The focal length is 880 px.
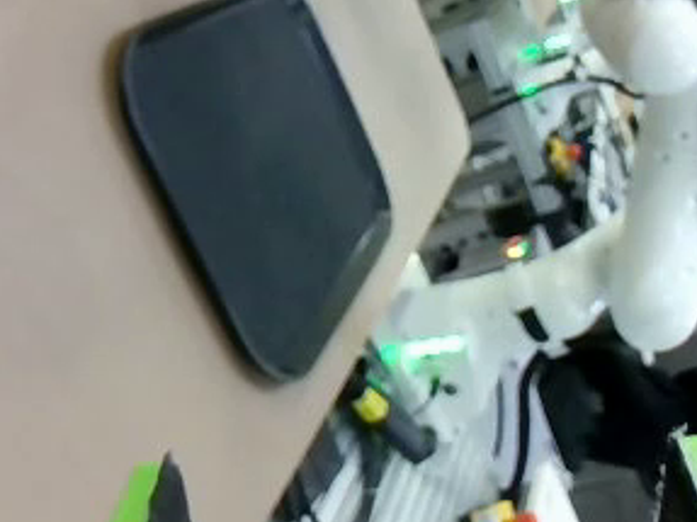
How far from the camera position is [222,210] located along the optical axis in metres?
0.597

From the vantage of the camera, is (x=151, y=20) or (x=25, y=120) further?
(x=151, y=20)

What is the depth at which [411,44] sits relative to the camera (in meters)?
1.098

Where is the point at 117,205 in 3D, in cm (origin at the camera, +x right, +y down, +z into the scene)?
(-13.4, -3.1, 50.1)

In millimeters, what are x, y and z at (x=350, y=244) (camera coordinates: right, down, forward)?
(2, -14, 768)

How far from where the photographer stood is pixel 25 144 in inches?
17.44

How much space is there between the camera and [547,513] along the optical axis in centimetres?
135.1

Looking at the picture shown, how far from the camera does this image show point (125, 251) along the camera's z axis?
49.8 centimetres

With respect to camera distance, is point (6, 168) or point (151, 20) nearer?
point (6, 168)

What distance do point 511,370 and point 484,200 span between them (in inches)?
72.73

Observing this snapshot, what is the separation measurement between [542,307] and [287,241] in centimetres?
52.2

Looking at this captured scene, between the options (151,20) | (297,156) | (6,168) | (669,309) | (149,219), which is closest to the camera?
(6,168)

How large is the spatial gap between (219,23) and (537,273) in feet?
1.949

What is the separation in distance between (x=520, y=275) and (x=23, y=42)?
78.5 cm

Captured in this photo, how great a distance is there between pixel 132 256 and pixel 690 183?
64.3 cm

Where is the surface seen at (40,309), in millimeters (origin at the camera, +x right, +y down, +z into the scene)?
(-154, 26, 424)

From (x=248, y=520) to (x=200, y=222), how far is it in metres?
0.193

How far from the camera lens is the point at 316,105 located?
30.83 inches

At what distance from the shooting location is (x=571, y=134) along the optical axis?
2.769m

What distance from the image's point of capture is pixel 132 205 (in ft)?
1.682

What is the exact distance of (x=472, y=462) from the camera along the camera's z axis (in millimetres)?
1280

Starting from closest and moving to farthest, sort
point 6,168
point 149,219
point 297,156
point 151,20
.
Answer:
1. point 6,168
2. point 149,219
3. point 151,20
4. point 297,156
